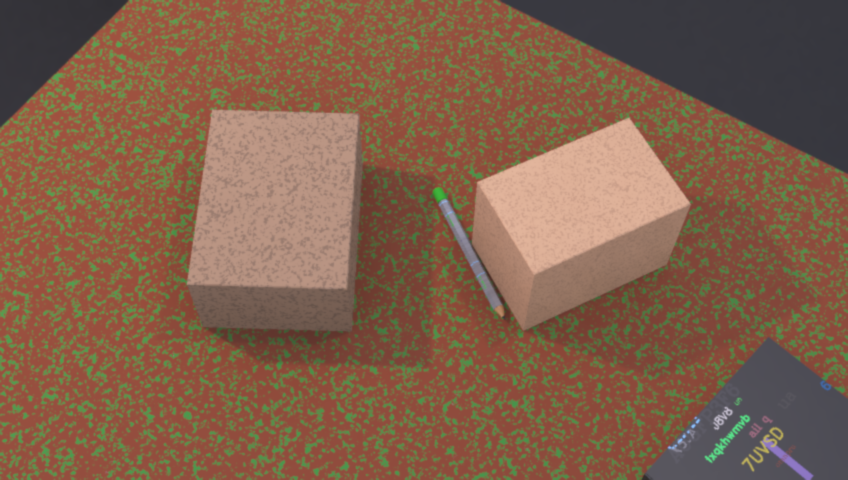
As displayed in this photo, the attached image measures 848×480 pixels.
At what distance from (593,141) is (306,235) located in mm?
229

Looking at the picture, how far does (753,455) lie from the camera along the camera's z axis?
84.1cm

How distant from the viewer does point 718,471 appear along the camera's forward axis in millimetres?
835

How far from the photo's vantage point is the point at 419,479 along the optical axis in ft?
2.79

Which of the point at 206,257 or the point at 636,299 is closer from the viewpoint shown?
the point at 206,257

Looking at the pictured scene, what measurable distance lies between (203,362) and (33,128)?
0.28m

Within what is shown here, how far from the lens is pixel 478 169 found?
38.69 inches

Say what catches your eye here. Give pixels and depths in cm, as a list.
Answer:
- pencil (469,251): 93.4 cm

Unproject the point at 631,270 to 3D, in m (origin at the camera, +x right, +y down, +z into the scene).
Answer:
(0.163, 0.024, 0.911)

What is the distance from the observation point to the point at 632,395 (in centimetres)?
88.4

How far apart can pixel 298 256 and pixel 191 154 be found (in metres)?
0.19

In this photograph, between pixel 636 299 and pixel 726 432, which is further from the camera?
pixel 636 299

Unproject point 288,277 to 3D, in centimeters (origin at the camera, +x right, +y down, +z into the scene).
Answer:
(-9.9, 2.7, 84.7)

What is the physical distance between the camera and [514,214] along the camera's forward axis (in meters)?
0.85

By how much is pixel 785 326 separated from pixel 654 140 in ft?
0.64

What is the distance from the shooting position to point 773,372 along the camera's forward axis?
0.87m

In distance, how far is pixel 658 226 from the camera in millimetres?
861
